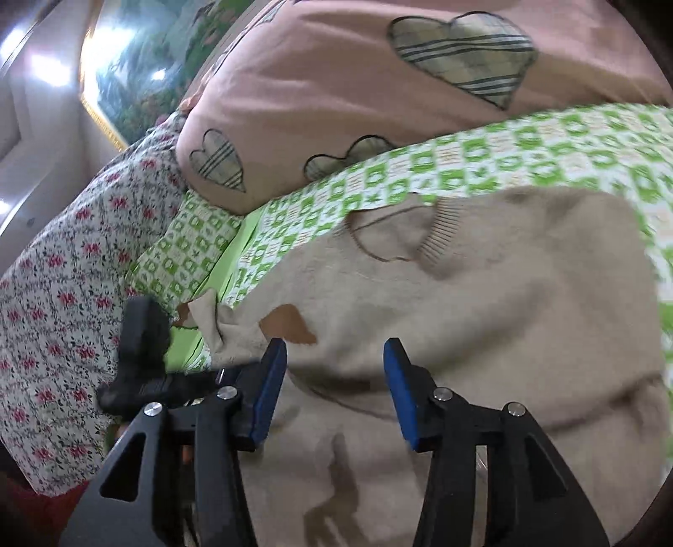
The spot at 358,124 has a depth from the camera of 38.7 centimetres.
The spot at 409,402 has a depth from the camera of 7.8 centimetres.
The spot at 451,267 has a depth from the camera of 22.5 centimetres.
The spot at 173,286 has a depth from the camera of 64.3 centimetres.
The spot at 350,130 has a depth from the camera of 40.2 centimetres.
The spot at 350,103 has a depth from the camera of 35.6 centimetres.
